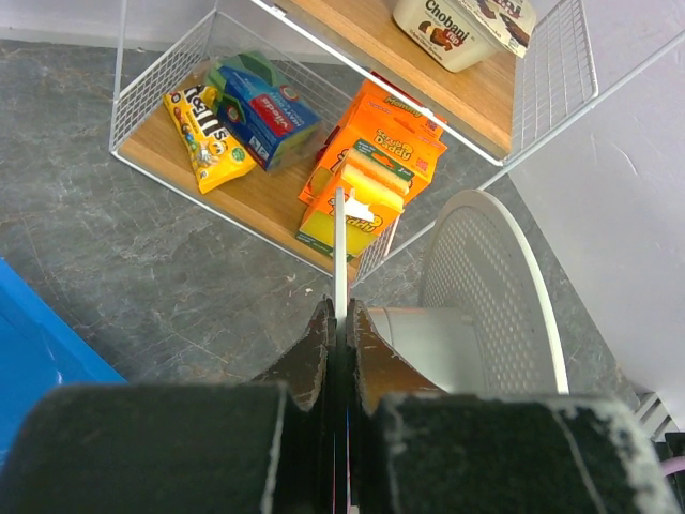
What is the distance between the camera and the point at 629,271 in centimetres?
69.6

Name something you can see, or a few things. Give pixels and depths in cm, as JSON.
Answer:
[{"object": "hub", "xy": [423, 341], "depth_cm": 17.9}]

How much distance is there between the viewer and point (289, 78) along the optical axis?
0.61m

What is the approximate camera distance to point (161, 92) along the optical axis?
46.5 centimetres

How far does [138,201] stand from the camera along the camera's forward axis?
1.399ft

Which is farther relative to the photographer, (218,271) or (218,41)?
(218,41)

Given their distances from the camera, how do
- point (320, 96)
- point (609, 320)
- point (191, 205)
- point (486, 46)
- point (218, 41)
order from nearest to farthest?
point (486, 46)
point (191, 205)
point (218, 41)
point (320, 96)
point (609, 320)

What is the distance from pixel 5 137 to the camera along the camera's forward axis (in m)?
0.39

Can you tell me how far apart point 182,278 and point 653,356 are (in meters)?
0.75

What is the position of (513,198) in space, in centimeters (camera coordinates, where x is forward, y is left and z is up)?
(77.0, -30.2, 10.9)

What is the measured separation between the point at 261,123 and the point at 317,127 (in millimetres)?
69

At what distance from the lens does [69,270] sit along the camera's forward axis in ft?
1.21

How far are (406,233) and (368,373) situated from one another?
1.704ft

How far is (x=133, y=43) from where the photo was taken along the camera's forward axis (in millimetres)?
508

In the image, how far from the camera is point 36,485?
1.14 inches

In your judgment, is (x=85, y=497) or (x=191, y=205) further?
(x=191, y=205)

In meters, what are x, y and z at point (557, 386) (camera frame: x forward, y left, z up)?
(0.118, -0.059, -0.036)

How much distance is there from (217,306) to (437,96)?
28.2cm
